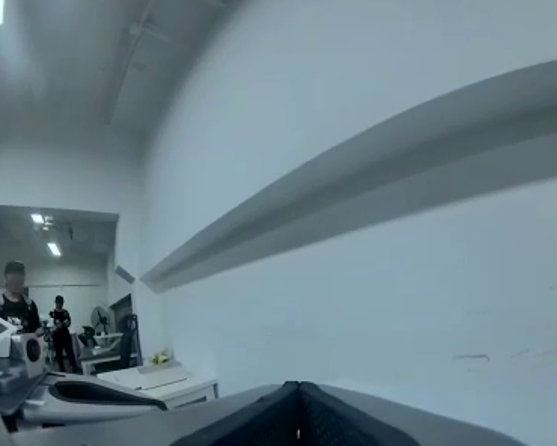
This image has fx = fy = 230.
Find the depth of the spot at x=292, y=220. around 0.779m
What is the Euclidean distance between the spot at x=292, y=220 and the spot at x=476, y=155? around 0.558m
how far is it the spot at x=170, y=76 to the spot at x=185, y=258 around 1.874m
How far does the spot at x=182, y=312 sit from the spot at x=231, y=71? around 1.450m
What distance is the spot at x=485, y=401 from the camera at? around 0.276m
